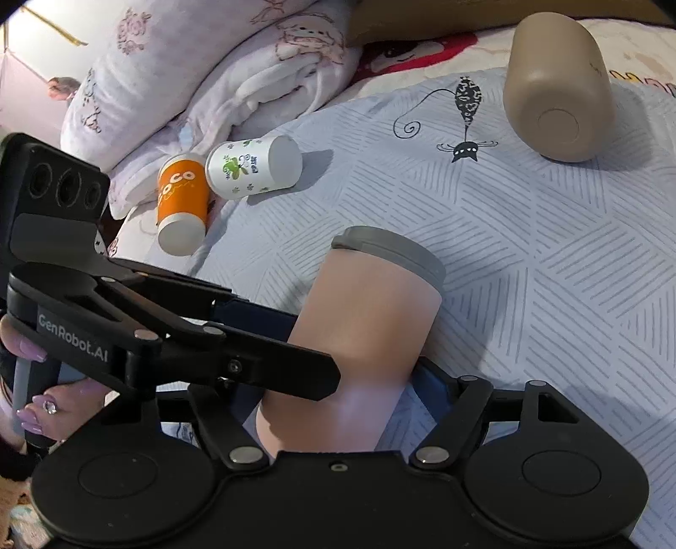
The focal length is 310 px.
The z-distance from the camera to the point at column 232, row 531 is 3.8 cm.
Measured from the camera, the point at column 544, row 387 is 7.9 cm away.
As far as I can tell, the point at column 561, row 283 is 13.6 cm from the camera.
Relative to the camera, the point at column 544, row 242 sits at a depth of 14.9 cm.
From the lens, the point at column 166, row 263 is about 39.5 cm away.
The Euclidean distance from the point at column 232, row 531 to the point at column 561, row 283 measures 17.1 cm.
The depth of the point at column 278, row 444 is 11.1 cm.
The point at column 482, row 354 is at a depth of 14.7 cm.
